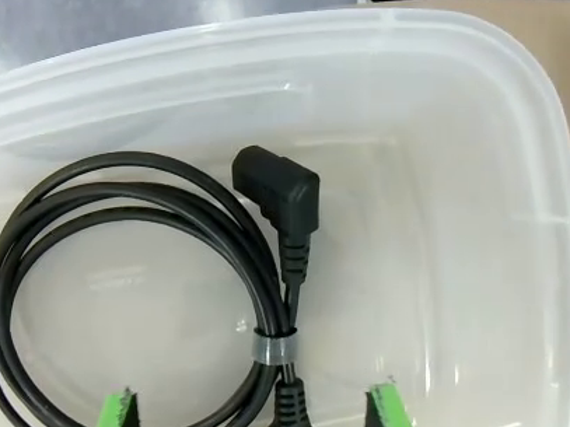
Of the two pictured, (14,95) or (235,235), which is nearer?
(14,95)

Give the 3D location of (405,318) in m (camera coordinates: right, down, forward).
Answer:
(0.059, 0.050, 0.241)

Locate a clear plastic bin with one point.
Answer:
(481,205)

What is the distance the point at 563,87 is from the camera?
0.251 meters

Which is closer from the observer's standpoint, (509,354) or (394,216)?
(509,354)

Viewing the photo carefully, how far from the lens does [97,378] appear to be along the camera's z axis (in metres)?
0.237

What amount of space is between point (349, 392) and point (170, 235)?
0.118 m

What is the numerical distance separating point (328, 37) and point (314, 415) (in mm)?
184

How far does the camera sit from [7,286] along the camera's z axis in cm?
21.5

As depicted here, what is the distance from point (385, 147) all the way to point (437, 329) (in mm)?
88

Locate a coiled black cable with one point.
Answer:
(283, 189)

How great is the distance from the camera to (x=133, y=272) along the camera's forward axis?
23.4 cm

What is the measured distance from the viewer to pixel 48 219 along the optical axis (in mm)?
218

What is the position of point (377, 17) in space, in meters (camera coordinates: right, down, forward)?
(0.026, -0.054, 0.131)

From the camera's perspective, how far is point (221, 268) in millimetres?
235

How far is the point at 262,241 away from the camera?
0.218 meters

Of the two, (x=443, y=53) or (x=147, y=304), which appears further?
(x=147, y=304)

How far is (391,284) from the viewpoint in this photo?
240 mm

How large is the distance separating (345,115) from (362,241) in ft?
0.202
